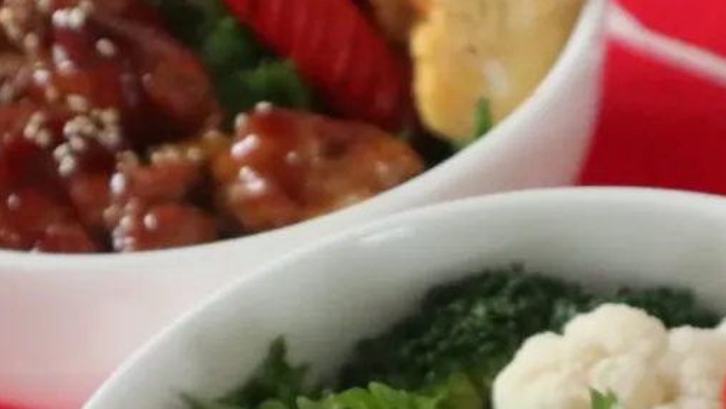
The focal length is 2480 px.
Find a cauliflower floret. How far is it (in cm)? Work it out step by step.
Location: (637, 383)
Endpoints: (502, 372), (720, 401)
Size in the image = sqrt((720 - 502)^2 + (401 - 372)^2) = 220 px
True size ≈ 3.3 cm
Distance from the camera = focal length * true size / size in the image = 2480 * 3.3 / 220 = 37.2 cm
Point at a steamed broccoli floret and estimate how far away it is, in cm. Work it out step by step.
Location: (493, 324)
Endpoints: (347, 362), (689, 293)
Size in the image = sqrt((689 - 347)^2 + (362 - 293)^2) = 349 px
True size ≈ 5.5 cm
Distance from the camera = focal length * true size / size in the image = 2480 * 5.5 / 349 = 39.1 cm
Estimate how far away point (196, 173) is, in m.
0.41
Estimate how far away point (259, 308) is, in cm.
38.2
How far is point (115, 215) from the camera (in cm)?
40.7
